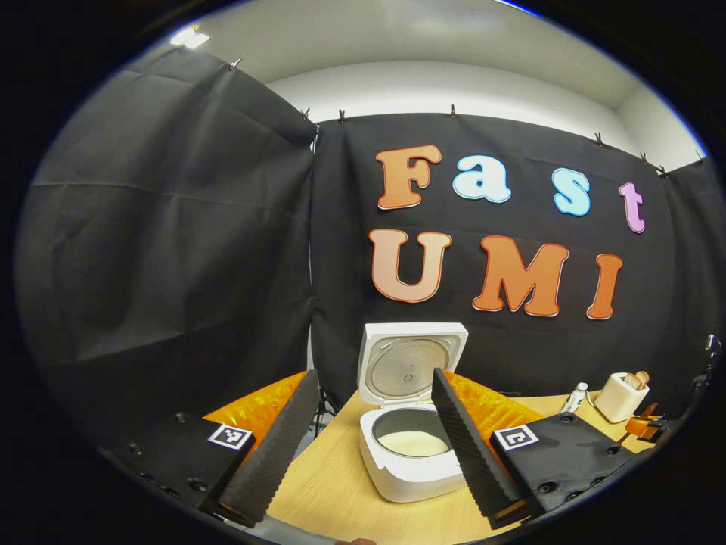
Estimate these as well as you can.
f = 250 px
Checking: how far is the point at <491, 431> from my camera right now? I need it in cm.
7.0
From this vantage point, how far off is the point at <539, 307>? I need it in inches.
27.5
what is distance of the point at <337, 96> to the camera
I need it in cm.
99.4
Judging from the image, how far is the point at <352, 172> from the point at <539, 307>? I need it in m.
0.978
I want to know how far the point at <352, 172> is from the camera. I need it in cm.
97.5
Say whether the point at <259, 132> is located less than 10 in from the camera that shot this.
no
